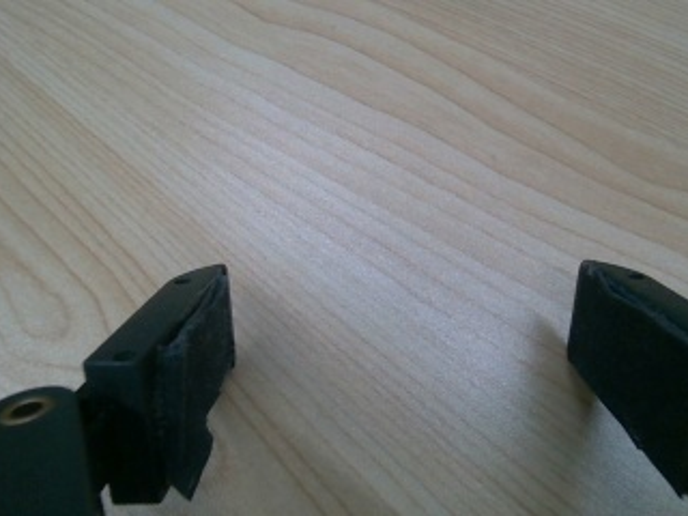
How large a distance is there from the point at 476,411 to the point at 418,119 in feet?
0.276

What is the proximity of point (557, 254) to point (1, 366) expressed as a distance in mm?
135

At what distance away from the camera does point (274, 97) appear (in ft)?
0.477

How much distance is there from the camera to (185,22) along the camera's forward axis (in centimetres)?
16.6

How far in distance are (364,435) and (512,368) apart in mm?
36

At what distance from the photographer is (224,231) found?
0.124 meters

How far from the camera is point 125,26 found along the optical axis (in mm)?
166

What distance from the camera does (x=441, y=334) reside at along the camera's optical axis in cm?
10.7

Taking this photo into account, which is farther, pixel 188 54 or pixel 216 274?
pixel 188 54

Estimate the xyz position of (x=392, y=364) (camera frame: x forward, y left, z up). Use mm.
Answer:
(105, -11, -24)

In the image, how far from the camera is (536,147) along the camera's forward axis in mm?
131

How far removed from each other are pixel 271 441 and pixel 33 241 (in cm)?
8.3

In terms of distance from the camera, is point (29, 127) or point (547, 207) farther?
point (29, 127)

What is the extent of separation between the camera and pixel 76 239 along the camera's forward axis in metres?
0.125

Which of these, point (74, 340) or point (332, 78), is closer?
point (74, 340)

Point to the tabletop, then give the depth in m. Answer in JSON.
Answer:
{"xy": [392, 162], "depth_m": 0.131}

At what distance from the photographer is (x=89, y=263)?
0.399 feet

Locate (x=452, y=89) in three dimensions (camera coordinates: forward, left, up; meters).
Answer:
(0.144, -0.034, 0.053)
